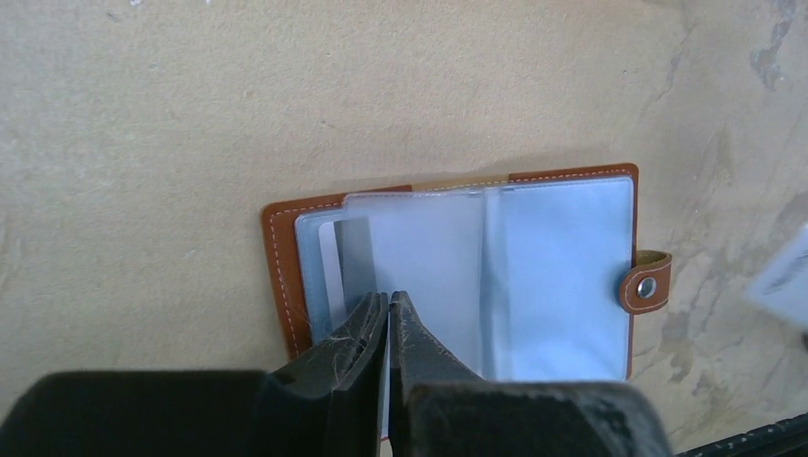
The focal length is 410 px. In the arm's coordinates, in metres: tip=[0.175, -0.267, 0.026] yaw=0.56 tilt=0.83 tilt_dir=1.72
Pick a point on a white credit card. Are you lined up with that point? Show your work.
White credit card: at (778, 288)
Spot straight below the gripper: (374, 291)
Offset right in the image ≈ 0.296 m
Offset up in the image ≈ -0.024 m
Image right, in the arm's axes = (cos(yaw), sin(yaw)) = (cos(0.56), sin(0.56)) = (0.847, 0.531)
Image up, in the arm's axes = (-sin(yaw), cos(yaw)) = (-0.531, 0.847)
Move = offset right × image right + offset up × image up = 0.296 × (0.847, 0.531) + (-0.024) × (-0.531, 0.847) = (0.263, 0.137) m
New position = tip + move = (0.175, -0.267) + (0.263, 0.137) = (0.438, -0.130) m
Length of the move = √(0.263² + 0.137²) = 0.297 m
Lined up (within 0.02 m)? 0.297 ≥ 0.02, so no
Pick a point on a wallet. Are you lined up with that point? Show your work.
Wallet: at (523, 271)
Spot straight below the gripper: (374, 291)
Offset right in the image ≈ 0.063 m
Offset up in the image ≈ 0.006 m
Image right, in the arm's axes = (cos(yaw), sin(yaw)) = (cos(0.56), sin(0.56)) = (0.847, 0.531)
Image up, in the arm's axes = (-sin(yaw), cos(yaw)) = (-0.531, 0.847)
Move = offset right × image right + offset up × image up = 0.063 × (0.847, 0.531) + 0.006 × (-0.531, 0.847) = (0.050, 0.039) m
New position = tip + move = (0.175, -0.267) + (0.050, 0.039) = (0.225, -0.228) m
Length of the move = √(0.050² + 0.039²) = 0.063 m
Lined up (within 0.02 m)? 0.063 ≥ 0.02, so no
